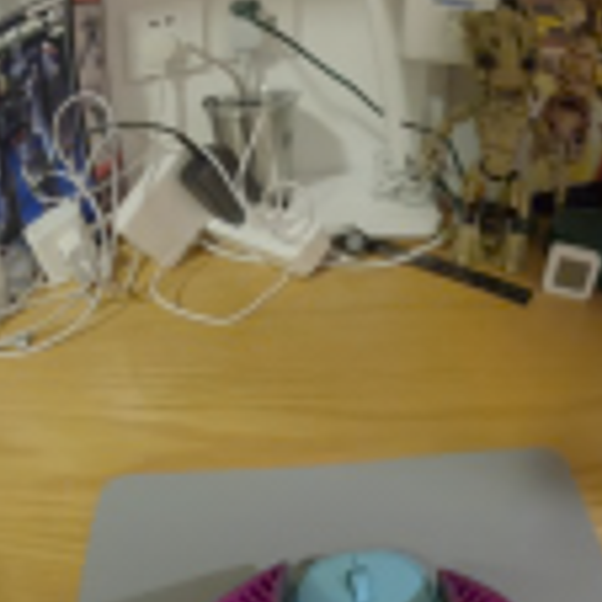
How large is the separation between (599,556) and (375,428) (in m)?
0.142

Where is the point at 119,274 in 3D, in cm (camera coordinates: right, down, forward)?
(-17.1, -3.1, 42.0)

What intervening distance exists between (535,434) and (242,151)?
13.01 inches

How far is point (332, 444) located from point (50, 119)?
1.372ft

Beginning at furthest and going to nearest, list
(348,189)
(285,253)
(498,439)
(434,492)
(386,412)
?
(348,189)
(285,253)
(386,412)
(498,439)
(434,492)

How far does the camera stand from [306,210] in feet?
1.422

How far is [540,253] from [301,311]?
0.236 metres

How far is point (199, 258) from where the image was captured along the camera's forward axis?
42.7cm

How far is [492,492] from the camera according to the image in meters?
0.207

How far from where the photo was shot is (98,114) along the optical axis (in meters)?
0.439

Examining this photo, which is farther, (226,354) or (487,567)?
(226,354)

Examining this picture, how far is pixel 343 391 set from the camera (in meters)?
0.276

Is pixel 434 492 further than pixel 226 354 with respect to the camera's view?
No

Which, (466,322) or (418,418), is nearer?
(418,418)

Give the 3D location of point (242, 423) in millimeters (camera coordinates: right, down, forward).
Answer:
(-35, 69, 262)

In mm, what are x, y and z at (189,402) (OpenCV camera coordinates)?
(-71, 60, 280)

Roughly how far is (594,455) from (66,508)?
306 mm

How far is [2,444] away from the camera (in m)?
0.264

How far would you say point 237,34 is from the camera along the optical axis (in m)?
0.426

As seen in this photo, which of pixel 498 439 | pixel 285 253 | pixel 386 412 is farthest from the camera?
pixel 285 253

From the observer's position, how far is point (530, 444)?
0.230m

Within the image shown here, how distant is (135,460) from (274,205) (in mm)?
274

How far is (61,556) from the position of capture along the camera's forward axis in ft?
0.644
